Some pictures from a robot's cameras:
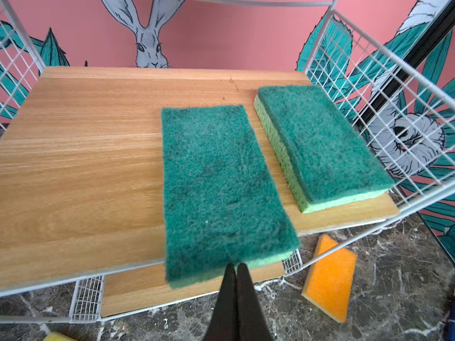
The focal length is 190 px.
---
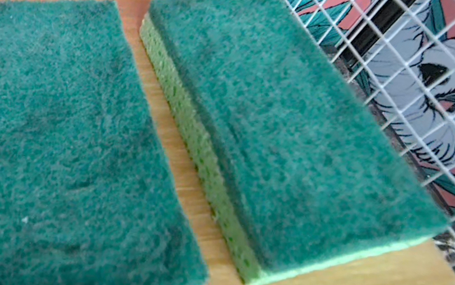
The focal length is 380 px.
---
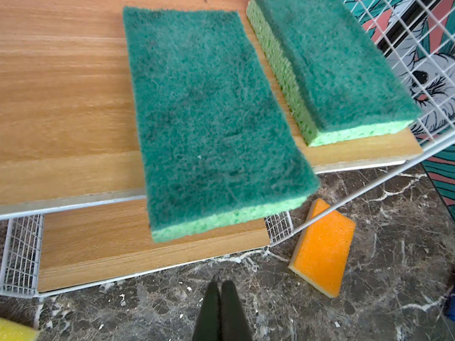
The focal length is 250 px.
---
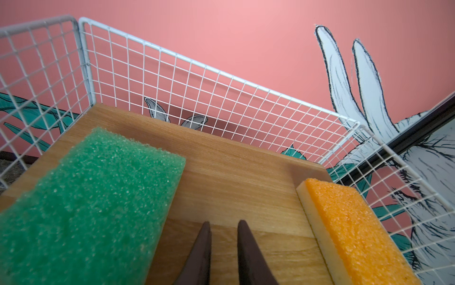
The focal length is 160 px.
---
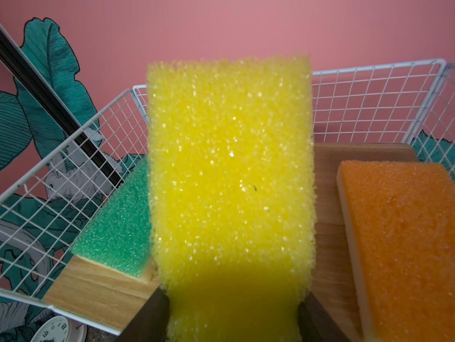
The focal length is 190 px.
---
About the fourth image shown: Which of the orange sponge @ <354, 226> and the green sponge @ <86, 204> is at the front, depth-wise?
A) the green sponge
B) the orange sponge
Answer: A
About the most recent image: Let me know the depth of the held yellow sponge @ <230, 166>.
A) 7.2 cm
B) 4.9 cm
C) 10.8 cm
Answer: A
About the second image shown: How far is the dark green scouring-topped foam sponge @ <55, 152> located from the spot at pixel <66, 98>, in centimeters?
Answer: 2.2 cm
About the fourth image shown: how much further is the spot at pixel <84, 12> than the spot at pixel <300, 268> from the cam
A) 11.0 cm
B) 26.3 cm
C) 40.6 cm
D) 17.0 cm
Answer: D
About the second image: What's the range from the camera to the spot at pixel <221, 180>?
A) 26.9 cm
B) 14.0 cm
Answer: B
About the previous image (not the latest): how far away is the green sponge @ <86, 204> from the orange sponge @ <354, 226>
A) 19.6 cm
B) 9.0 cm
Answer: A
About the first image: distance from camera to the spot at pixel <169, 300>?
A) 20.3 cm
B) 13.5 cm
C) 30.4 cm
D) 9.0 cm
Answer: C
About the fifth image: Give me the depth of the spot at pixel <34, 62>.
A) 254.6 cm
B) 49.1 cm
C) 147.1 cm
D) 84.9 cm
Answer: B
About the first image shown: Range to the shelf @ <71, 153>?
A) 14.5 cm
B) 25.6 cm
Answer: A
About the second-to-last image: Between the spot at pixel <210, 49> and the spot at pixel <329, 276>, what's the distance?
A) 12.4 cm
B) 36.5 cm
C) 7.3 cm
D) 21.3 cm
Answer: B
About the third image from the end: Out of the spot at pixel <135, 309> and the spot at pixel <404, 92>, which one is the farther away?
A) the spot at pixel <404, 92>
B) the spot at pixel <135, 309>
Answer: B
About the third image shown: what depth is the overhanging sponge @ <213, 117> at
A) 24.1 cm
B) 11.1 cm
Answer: B
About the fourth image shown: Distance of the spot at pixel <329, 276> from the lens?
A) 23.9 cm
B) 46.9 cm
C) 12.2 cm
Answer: C
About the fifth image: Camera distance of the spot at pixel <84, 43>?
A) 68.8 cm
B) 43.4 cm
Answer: B
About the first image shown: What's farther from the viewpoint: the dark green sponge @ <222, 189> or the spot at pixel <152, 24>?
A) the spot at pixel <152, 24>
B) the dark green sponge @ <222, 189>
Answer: A
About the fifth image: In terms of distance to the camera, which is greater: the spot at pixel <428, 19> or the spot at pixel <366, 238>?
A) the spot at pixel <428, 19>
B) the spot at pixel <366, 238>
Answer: A
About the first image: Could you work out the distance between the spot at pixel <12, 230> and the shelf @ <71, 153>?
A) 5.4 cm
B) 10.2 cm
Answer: A
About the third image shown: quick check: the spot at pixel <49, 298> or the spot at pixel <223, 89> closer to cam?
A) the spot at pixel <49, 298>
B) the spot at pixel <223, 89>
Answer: B
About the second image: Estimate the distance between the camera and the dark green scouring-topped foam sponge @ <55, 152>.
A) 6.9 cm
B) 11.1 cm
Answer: B
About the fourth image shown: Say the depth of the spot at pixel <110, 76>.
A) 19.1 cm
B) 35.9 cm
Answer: B
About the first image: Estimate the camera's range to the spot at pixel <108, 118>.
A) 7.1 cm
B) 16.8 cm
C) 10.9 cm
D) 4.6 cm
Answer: B
